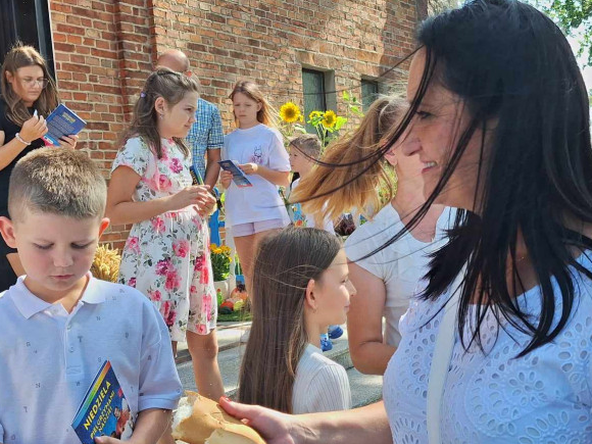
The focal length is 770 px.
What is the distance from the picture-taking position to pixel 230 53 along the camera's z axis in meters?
8.81

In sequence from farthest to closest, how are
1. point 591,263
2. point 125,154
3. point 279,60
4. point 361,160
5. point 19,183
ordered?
point 279,60, point 125,154, point 19,183, point 361,160, point 591,263

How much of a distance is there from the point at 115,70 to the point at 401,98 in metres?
5.15

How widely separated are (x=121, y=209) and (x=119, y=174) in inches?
7.6

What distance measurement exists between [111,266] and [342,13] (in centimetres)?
700

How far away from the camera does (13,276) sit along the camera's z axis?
5.54 m

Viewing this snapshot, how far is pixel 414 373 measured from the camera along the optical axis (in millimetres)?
1372

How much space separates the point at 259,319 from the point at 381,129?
38.6 inches

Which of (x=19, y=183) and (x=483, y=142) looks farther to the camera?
(x=19, y=183)

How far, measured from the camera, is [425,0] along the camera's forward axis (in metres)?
12.6

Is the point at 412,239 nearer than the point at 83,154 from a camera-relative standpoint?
No

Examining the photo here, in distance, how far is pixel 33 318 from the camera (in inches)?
84.1

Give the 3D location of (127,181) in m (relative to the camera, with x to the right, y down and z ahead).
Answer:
(-0.87, -0.21, 3.97)

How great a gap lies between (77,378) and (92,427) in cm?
21

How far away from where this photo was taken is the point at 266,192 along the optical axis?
598 cm

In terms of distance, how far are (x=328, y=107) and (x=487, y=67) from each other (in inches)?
374

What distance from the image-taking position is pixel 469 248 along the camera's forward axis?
1393 millimetres

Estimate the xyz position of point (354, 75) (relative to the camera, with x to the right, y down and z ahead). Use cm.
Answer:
(85, -211, 1115)

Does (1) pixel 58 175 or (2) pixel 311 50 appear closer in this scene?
(1) pixel 58 175

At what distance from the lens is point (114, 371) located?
2.20 m

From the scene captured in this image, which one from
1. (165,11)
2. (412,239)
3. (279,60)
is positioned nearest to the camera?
(412,239)

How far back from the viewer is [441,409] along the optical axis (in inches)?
49.1

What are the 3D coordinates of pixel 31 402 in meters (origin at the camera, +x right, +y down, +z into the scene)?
(-0.72, 0.49, 2.07)
